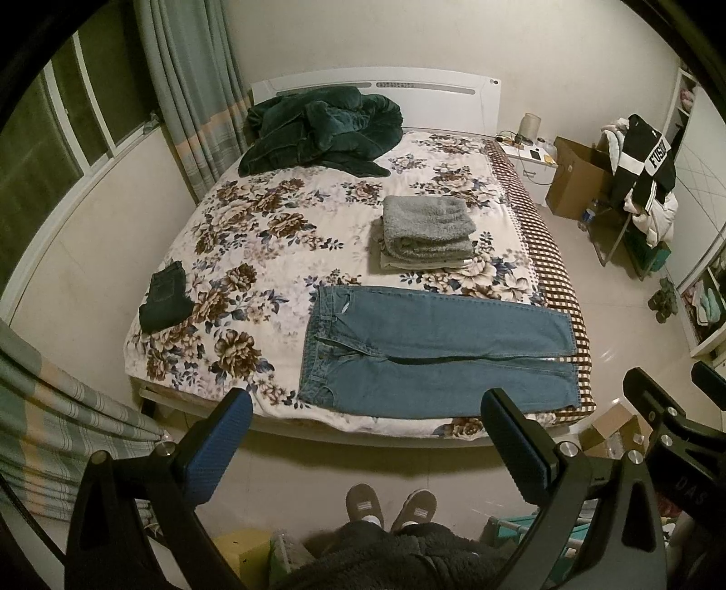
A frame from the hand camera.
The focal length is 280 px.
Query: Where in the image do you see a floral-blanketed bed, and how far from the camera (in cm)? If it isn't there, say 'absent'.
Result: x=254, y=254, 93.6 cm
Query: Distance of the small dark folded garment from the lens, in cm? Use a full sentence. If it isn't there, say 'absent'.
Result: The small dark folded garment sits 81.9 cm from the camera.
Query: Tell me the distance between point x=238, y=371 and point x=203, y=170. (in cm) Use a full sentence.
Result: The real-world distance between point x=238, y=371 and point x=203, y=170 is approximately 131.3 cm.
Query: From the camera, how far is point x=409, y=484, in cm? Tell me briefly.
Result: Measured from the camera, point x=409, y=484 is 88.9 cm away.
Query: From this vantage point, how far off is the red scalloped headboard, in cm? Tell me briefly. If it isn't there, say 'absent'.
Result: absent
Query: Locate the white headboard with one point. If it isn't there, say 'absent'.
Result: x=445, y=102
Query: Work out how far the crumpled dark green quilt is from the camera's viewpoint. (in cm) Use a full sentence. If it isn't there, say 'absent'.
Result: The picture puts the crumpled dark green quilt at a depth of 114.7 cm.
